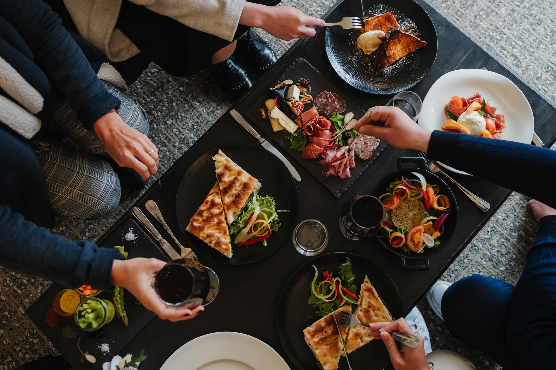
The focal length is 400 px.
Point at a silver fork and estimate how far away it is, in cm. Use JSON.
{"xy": [395, 335], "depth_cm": 79.9}
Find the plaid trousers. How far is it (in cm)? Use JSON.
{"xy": [80, 161], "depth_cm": 101.0}
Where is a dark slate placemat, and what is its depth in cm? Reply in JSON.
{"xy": [110, 330], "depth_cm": 83.9}
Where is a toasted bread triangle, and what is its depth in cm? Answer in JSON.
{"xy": [366, 316], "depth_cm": 83.9}
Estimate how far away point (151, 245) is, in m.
0.865
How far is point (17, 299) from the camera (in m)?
1.341
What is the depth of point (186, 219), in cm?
88.2
